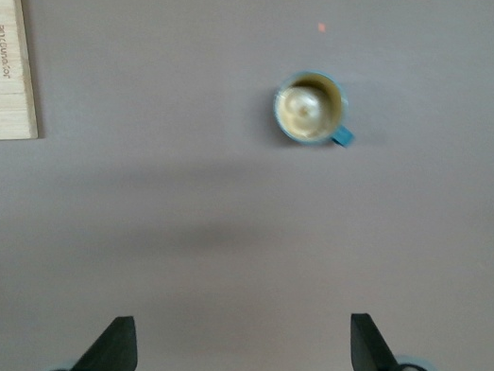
For my lab report, what is the width of the cup?
9.5 cm.

How far is the cup from me, looking through this camera?
51.1 cm.

